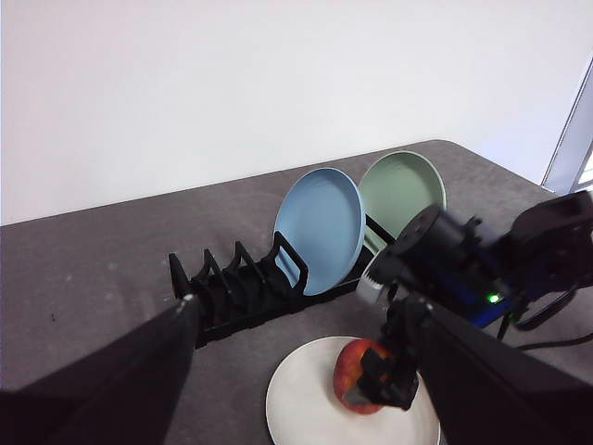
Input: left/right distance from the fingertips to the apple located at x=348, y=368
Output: right: 2.0 in
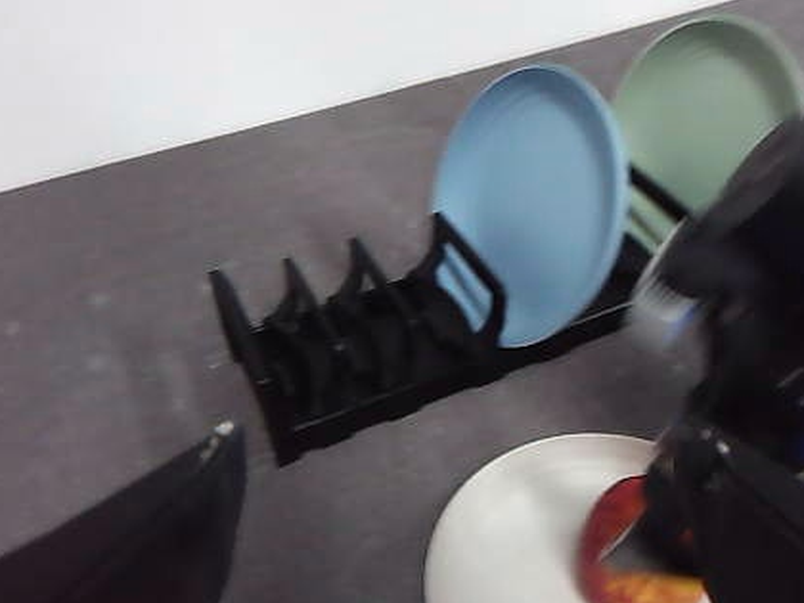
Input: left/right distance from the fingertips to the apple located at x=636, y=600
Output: right: 3.5 in
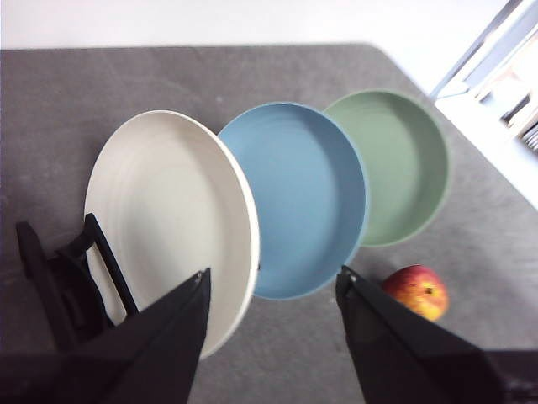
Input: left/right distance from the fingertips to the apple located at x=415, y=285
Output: right: 6.7 in
